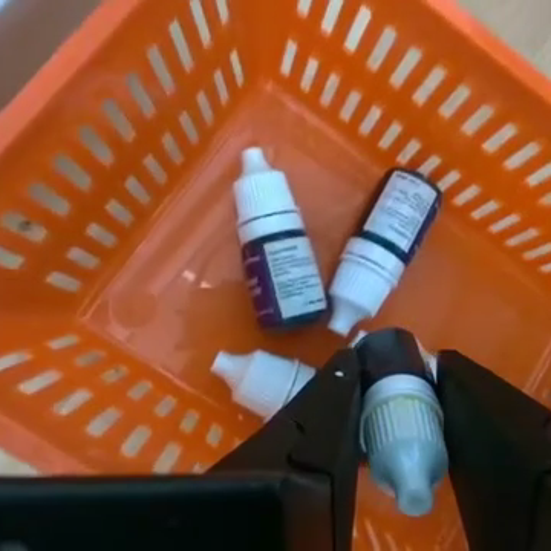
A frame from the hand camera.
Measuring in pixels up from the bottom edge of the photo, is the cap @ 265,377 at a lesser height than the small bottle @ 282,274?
yes
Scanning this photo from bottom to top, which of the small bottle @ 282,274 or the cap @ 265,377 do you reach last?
the small bottle
